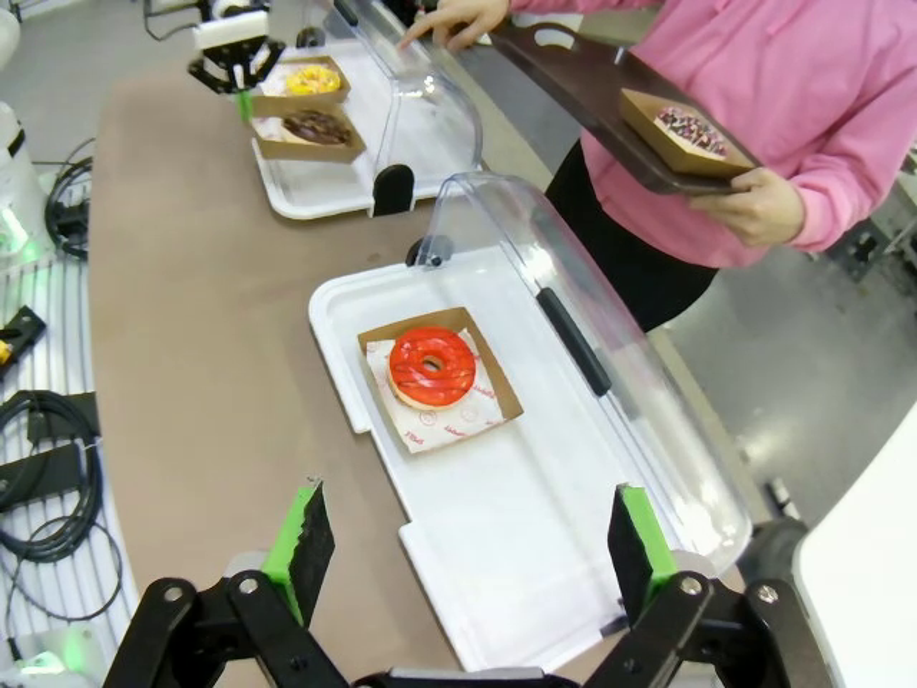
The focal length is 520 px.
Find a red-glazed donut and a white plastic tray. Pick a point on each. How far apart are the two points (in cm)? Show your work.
Red-glazed donut: at (431, 364), depth ≈ 53.1 cm
White plastic tray: at (507, 508), depth ≈ 49.5 cm
Offset in the image plane ≈ 16.0 cm
Depth offset = 53.1 - 49.5 = 3.6 cm
Straight-line distance = √(offset in the image plane² + depth offset²) = √(16.0² + 3.6²) = 16.4 cm
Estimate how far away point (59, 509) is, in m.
0.49
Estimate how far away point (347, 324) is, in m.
0.55
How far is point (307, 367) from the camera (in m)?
0.53
